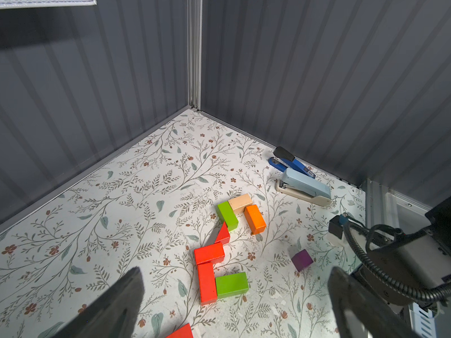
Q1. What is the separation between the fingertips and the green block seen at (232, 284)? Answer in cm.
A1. 30.4 cm.

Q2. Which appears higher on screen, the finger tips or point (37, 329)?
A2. The finger tips.

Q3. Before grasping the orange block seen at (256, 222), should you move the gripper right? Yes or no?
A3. Yes.

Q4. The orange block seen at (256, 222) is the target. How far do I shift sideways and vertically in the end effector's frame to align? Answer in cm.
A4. 5.1 cm right; 22.1 cm down.

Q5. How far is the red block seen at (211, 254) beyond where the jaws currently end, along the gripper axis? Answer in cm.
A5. 20.9 cm.

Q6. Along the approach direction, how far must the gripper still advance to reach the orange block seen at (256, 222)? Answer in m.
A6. 0.285 m.

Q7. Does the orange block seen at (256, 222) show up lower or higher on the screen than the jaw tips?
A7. Higher.

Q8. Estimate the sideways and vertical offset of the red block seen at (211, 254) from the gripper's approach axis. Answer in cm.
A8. 4.8 cm left; 23.3 cm down.

